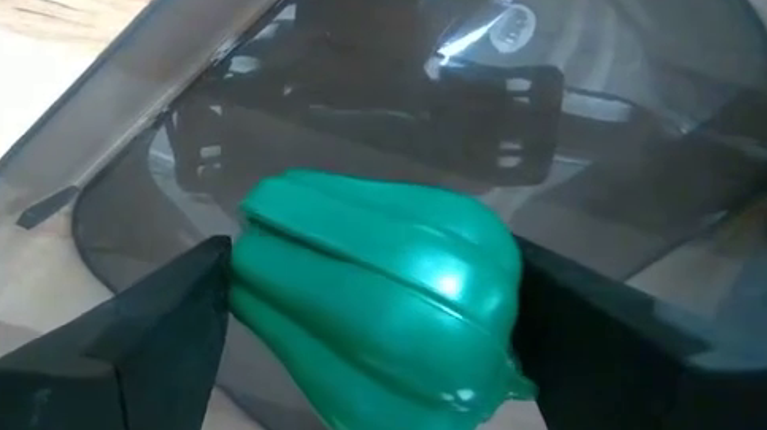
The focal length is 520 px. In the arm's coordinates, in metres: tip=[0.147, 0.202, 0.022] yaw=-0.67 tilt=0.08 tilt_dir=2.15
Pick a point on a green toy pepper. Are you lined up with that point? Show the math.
Green toy pepper: at (378, 262)
Where the gripper would land: (369, 255)
Gap right in the image ≈ 0.001 m
Gap up in the image ≈ 0.012 m
Image right, in the arm's axes = (cos(yaw), sin(yaw)) = (cos(-0.67), sin(-0.67)) = (0.784, -0.621)
Image up, in the arm's axes = (-sin(yaw), cos(yaw)) = (0.621, 0.784)
Move = gap right · image right + gap up · image up = 0.001 · (0.784, -0.621) + 0.012 · (0.621, 0.784) = (0.008, 0.009) m
Goal = tip + move = (0.147, 0.202) + (0.008, 0.009) = (0.155, 0.211) m
Distance to move = √(0.008² + 0.009²) = 0.012 m
Lined up (within 0.02 m)? 0.012 < 0.02, so yes
